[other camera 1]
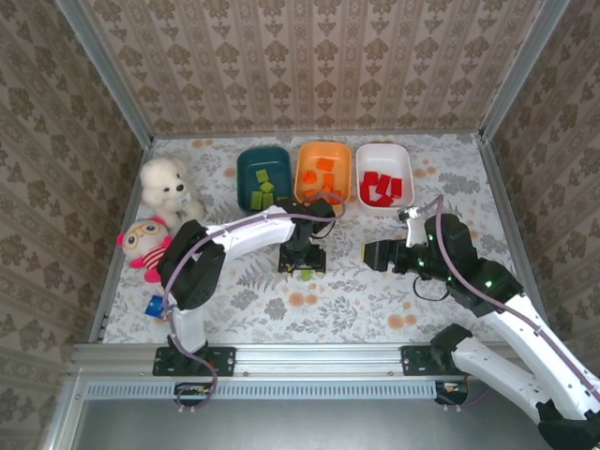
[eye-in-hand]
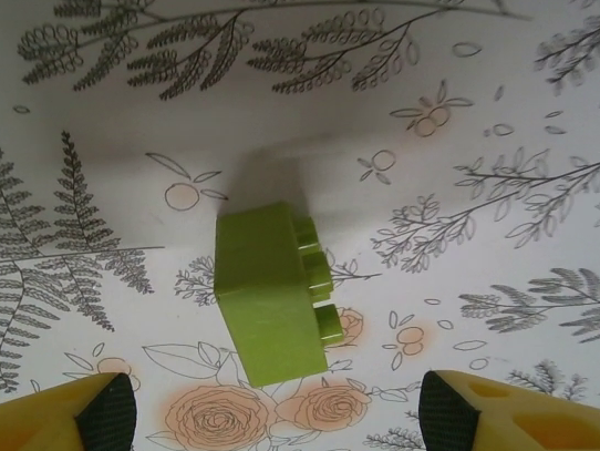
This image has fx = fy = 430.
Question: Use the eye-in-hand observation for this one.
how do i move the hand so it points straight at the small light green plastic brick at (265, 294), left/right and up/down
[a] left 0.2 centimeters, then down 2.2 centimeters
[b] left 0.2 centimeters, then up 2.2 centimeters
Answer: b

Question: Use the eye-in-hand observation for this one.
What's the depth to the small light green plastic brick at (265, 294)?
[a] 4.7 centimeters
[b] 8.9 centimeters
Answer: b

